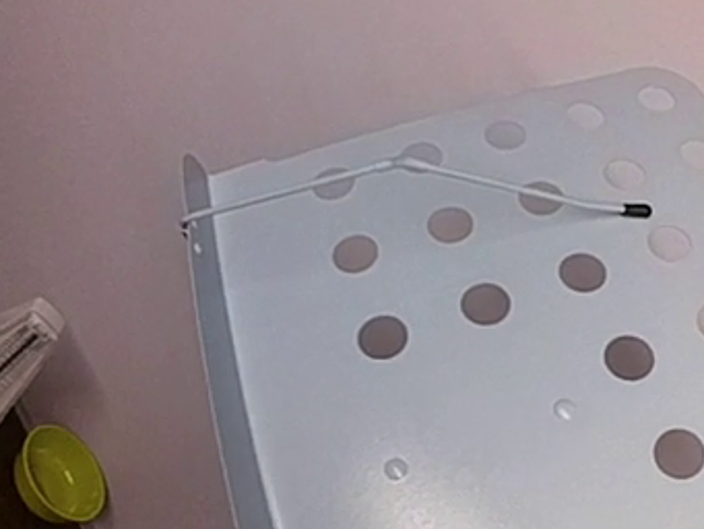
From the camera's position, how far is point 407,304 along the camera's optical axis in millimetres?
277

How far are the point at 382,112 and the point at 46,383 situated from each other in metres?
0.503

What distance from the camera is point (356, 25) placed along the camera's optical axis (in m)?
0.685

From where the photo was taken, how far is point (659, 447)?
0.229 meters

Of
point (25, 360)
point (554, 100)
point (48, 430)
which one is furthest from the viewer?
point (48, 430)

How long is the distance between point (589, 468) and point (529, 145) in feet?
0.509

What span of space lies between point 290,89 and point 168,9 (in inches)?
7.18

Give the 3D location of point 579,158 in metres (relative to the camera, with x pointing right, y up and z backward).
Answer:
(0.104, 0.049, -0.308)

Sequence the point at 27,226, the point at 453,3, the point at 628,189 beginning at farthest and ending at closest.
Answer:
1. the point at 27,226
2. the point at 453,3
3. the point at 628,189

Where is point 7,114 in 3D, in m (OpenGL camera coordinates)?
(-0.434, 0.176, -0.791)

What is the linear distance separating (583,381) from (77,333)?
661mm

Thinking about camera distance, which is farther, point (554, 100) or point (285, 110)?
point (285, 110)

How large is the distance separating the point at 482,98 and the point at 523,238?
15.83 inches

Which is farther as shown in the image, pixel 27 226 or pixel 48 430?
pixel 27 226

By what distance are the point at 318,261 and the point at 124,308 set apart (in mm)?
521

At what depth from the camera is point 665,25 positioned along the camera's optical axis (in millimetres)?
607

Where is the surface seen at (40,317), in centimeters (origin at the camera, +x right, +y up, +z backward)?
(-28.6, -5.0, -60.1)

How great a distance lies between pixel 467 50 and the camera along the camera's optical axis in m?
0.658

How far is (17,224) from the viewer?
31.01 inches

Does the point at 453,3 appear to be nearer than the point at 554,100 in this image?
No

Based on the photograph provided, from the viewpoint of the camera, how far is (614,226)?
28.4 cm

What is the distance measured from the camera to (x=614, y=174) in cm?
30.0

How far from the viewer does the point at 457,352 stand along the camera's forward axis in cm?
26.2
